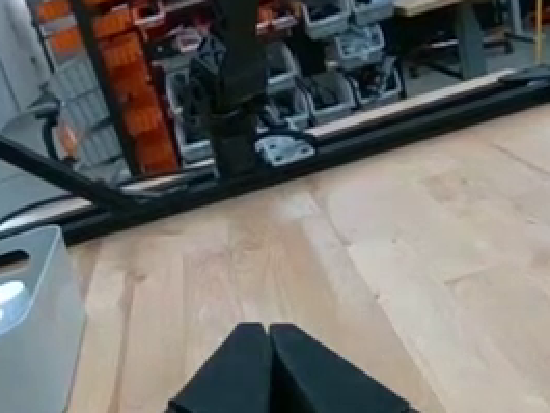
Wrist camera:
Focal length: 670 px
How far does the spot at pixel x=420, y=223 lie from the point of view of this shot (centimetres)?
58.9 cm
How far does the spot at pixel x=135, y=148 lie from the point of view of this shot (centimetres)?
307.6 cm
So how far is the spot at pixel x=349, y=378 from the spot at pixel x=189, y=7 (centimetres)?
273.9 cm
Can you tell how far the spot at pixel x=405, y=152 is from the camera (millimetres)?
766 mm
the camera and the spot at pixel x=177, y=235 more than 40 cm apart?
yep
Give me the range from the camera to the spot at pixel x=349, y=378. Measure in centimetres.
8.3 cm
